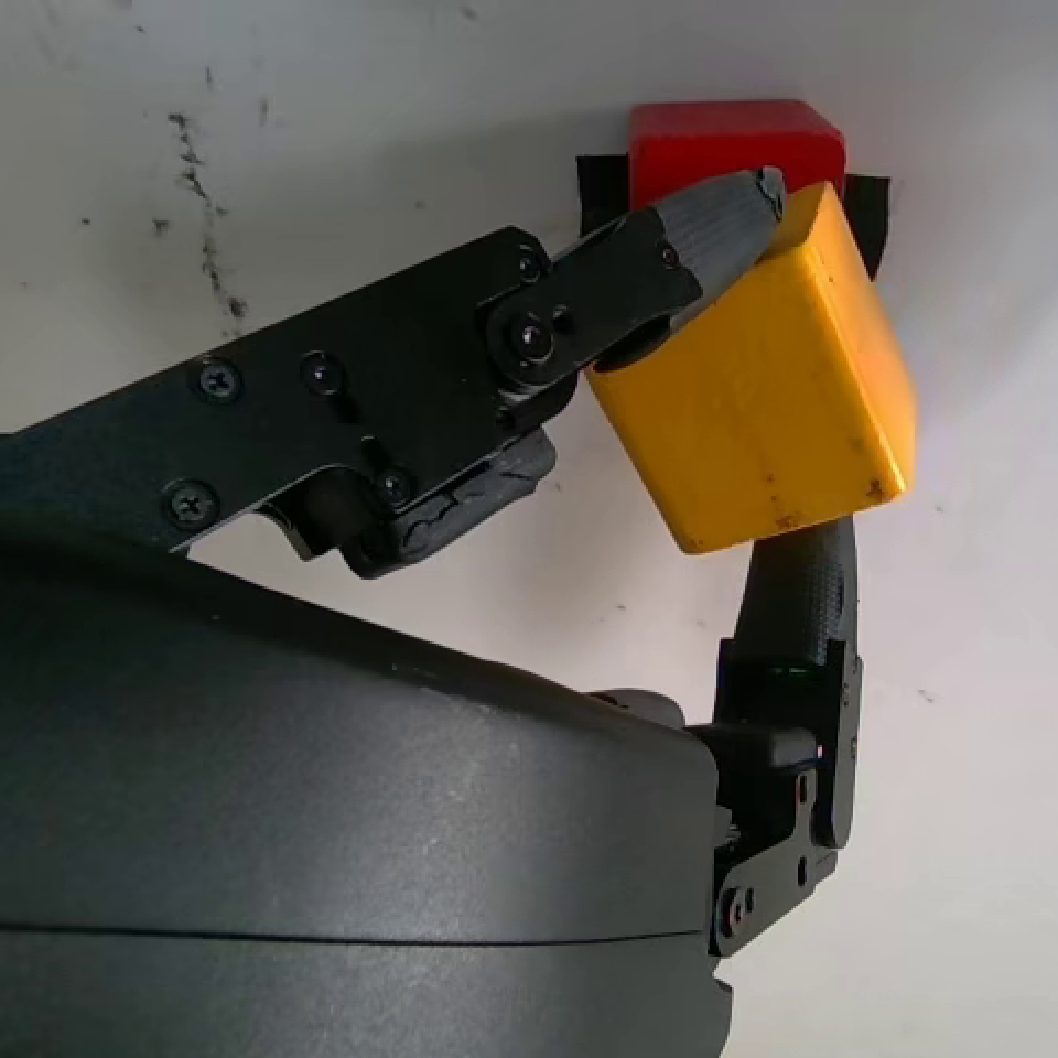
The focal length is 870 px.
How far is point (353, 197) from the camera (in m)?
0.24
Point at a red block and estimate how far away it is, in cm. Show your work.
Position in the image: (686, 144)
Edge pixels: (632, 155), (845, 147)
Size in the image = √((845 − 632)² + (155 − 147)²) = 213 px
Physical size ≈ 4.6 cm
Distance from the camera = focal length × physical size / size in the image = 870 × 4.6 / 213 = 18.8 cm
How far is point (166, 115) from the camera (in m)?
0.23
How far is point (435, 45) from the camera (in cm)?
21.6
